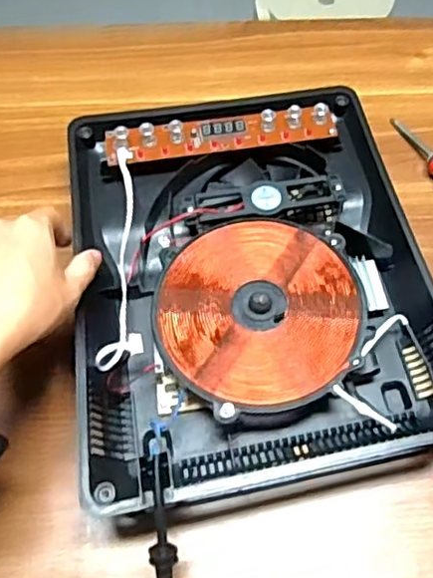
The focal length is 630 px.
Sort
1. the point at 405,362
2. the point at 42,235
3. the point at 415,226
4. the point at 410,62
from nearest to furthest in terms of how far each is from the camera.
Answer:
the point at 42,235
the point at 405,362
the point at 415,226
the point at 410,62

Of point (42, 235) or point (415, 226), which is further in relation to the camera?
point (415, 226)

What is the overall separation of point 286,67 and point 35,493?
481mm

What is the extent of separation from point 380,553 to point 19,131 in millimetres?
507

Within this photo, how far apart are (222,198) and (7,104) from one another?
0.284 meters

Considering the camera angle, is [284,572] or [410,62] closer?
[284,572]

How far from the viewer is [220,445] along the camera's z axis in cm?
47.0

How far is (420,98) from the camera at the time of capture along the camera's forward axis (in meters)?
0.658

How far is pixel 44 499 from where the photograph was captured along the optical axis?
476mm

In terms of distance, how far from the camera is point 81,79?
684 mm

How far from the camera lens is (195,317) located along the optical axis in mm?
474

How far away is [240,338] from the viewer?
466 millimetres

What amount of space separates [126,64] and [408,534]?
21.38 inches

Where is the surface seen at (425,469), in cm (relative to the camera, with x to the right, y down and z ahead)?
(15.4, 13.1, 46.6)

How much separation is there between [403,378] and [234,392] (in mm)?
137

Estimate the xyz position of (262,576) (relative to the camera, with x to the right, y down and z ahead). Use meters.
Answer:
(0.033, 0.194, 0.454)

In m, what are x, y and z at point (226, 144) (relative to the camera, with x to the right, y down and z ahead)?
(0.009, -0.130, 0.556)

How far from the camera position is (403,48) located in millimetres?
689

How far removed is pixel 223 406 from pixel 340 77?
1.345ft

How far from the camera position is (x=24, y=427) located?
0.496 m

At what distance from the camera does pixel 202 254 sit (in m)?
0.499

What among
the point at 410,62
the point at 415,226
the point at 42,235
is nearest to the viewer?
the point at 42,235

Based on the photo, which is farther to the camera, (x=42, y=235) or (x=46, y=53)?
(x=46, y=53)
